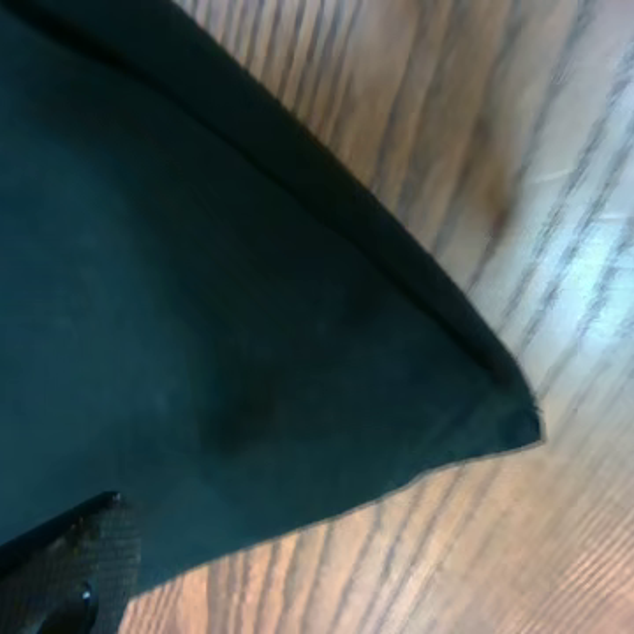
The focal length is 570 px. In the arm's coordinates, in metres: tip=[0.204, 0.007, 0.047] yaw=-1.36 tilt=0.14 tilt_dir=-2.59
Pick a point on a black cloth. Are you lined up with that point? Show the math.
Black cloth: pixel (155, 324)
Spot straight below the gripper: (394, 350)
Error right in the picture ~ -0.056 m
Error up in the picture ~ 0.005 m
Picture right, in the arm's axes = (cos(yaw), sin(yaw)) = (cos(-1.36), sin(-1.36)) = (0.209, -0.978)
Picture up, in the arm's axes = (-sin(yaw), cos(yaw)) = (0.978, 0.209)
Move = error right * picture right + error up * picture up = -0.056 * (0.209, -0.978) + 0.005 * (0.978, 0.209) = (-0.007, 0.056) m
Goal = tip + move = (0.204, 0.007) + (-0.007, 0.056) = (0.197, 0.063) m
Distance to move = sqrt((-0.007)**2 + 0.056**2) = 0.056 m
Lined up (within 0.02 m)? 0.056 >= 0.02, so no
